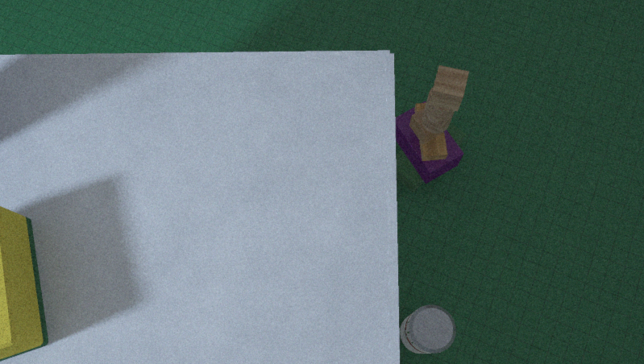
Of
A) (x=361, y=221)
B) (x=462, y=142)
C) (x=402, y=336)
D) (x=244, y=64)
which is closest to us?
(x=361, y=221)

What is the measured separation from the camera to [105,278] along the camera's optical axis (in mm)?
391

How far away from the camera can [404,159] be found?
74.8cm

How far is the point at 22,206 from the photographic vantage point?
1.359 ft

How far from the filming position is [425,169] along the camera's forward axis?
2.301ft

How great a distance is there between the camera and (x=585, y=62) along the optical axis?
0.819 meters

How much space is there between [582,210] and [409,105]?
0.299 metres

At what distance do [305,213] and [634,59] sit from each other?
0.695 meters

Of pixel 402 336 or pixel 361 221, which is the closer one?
pixel 361 221

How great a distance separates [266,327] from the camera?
37.1 cm

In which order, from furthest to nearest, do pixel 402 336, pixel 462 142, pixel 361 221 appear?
pixel 462 142 → pixel 402 336 → pixel 361 221

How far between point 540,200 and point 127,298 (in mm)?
597

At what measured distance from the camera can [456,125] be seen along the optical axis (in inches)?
31.41

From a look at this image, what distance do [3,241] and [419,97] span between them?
619 millimetres

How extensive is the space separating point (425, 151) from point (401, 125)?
0.059 m

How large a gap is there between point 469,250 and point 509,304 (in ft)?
0.293

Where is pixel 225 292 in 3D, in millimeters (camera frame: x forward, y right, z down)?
(381, -72, 83)

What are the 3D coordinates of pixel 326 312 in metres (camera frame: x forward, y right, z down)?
(0.372, 0.003, 0.096)

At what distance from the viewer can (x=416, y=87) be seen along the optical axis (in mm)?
824

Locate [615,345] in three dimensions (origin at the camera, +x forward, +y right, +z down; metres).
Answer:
(0.681, 0.392, 0.218)

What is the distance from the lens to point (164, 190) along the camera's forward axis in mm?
411

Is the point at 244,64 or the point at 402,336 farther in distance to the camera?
the point at 402,336
